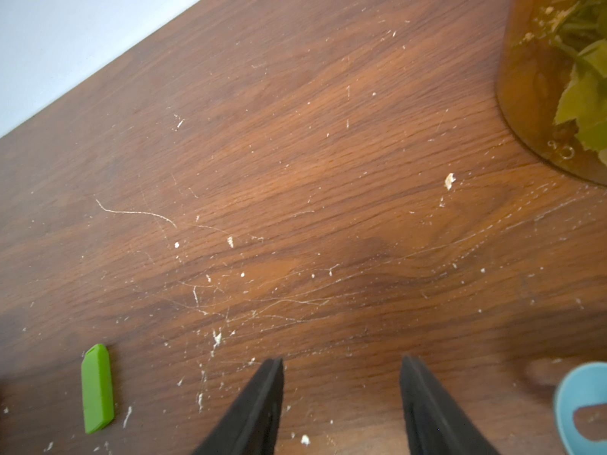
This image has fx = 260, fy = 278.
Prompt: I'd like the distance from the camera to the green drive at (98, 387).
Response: about 215 mm

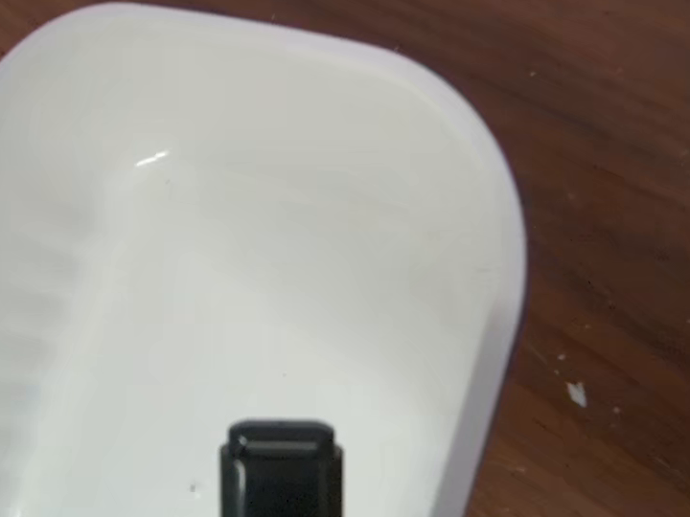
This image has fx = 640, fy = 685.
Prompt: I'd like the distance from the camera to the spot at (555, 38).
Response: about 218 mm

